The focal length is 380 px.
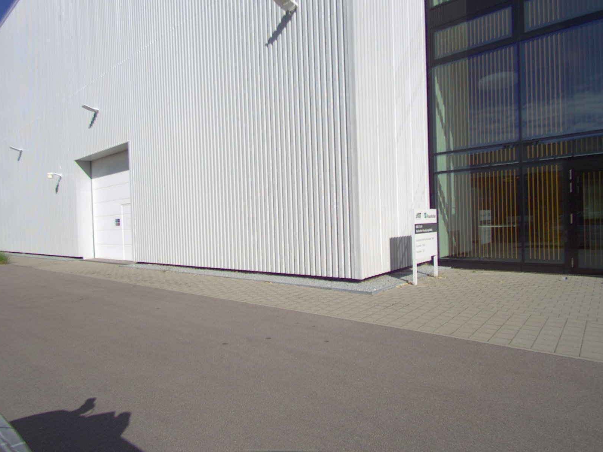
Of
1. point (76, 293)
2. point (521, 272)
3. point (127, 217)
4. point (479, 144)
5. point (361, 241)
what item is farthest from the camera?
point (127, 217)

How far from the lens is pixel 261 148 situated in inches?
358

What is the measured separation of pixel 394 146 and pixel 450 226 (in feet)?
13.7

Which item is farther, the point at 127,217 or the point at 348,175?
the point at 127,217

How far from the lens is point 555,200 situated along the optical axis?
341 inches

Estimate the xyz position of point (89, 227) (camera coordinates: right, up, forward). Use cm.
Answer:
(-969, -5, 1681)

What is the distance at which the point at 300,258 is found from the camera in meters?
8.45

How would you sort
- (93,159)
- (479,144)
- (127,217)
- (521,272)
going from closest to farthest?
1. (521,272)
2. (479,144)
3. (127,217)
4. (93,159)

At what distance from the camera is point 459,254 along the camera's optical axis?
12.2m

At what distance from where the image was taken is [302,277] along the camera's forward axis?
8580 millimetres

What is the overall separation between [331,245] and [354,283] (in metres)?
0.90

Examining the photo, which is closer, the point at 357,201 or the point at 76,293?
the point at 357,201

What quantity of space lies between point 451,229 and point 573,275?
2721 mm

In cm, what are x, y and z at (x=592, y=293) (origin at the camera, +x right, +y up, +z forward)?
(477, -107, 640)

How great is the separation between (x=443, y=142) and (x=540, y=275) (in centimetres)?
458

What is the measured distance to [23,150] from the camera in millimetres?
21049

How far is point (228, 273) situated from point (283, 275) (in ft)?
5.80

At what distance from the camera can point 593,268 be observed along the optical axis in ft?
27.3

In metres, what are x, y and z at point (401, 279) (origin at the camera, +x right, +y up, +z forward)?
(2.14, -1.11, 8.19)

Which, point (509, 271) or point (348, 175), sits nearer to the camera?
point (348, 175)

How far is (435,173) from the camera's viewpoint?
1036 cm

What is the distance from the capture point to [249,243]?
9478 mm

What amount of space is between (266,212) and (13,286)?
285 inches
